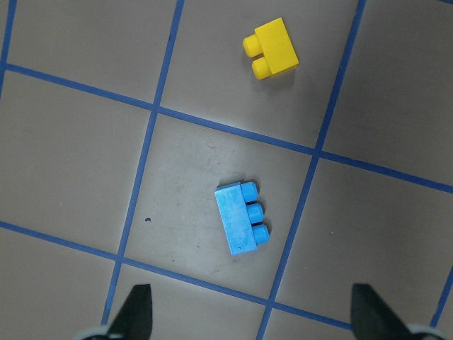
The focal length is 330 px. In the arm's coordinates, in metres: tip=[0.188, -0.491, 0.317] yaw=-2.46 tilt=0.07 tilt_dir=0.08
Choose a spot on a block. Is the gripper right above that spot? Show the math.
Block: pixel (239, 212)
Where the gripper would land: (252, 196)
Error right in the picture ~ -0.018 m
Error up in the picture ~ -0.021 m
Picture right, in the arm's axes = (cos(yaw), sin(yaw)) = (cos(-2.46), sin(-2.46)) = (-0.777, -0.630)
Picture up, in the arm's axes = (-sin(yaw), cos(yaw)) = (0.630, -0.777)
Move = error right * picture right + error up * picture up = -0.018 * (-0.777, -0.630) + (-0.021) * (0.630, -0.777) = (0.001, 0.028) m
New position = tip + move = (0.188, -0.491) + (0.001, 0.028) = (0.189, -0.463) m
Distance to move = sqrt(0.001**2 + 0.028**2) = 0.028 m
Lined up (within 0.02 m)? 0.028 >= 0.02, so no
